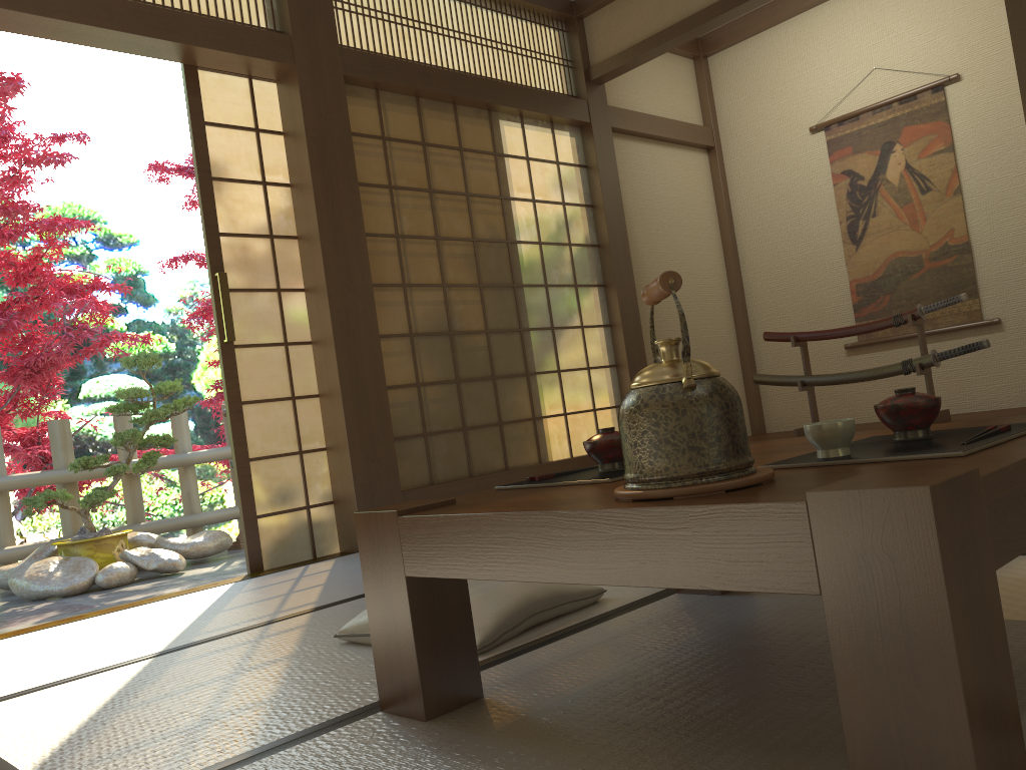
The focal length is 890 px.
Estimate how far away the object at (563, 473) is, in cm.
181.0
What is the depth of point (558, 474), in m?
1.820
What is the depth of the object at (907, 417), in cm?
142.1
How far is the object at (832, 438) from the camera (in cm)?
134.0
